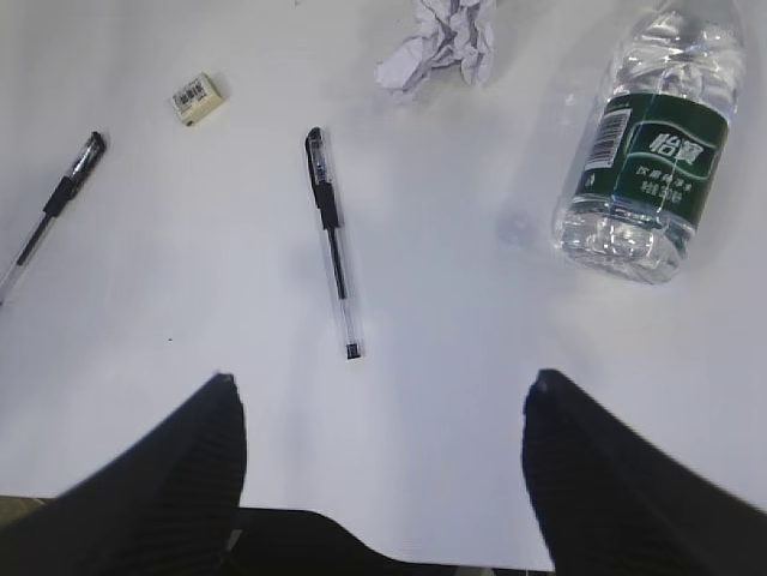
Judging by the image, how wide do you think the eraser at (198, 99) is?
33 millimeters
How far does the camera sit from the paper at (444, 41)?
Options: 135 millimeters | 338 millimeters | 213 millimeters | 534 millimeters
338 millimeters
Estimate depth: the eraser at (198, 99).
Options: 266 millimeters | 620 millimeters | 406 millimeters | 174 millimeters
406 millimeters
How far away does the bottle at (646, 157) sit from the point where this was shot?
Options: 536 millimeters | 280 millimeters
280 millimeters
